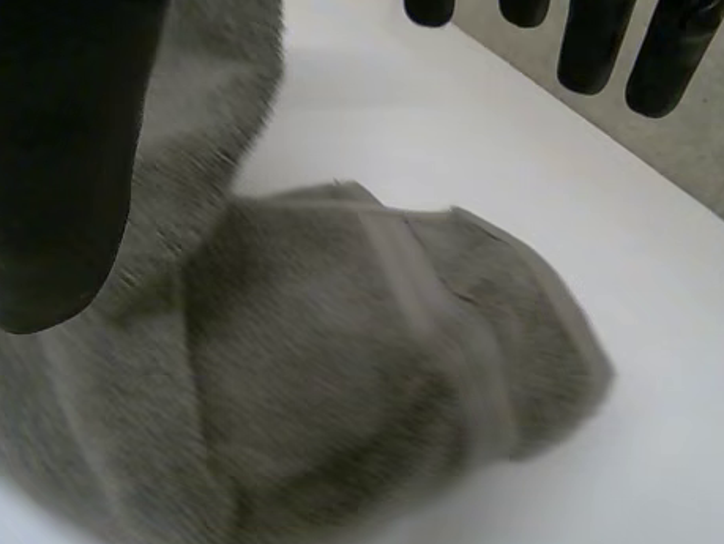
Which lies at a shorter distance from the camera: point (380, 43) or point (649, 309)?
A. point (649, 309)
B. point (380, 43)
A
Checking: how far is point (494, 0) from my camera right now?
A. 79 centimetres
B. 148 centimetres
A
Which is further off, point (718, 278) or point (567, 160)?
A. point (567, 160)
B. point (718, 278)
A
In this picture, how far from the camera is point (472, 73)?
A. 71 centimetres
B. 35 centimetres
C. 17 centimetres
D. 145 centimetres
A
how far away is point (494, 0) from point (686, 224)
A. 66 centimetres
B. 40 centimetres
B
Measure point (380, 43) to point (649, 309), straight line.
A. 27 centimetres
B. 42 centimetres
B
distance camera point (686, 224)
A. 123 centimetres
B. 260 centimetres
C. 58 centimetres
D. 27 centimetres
C
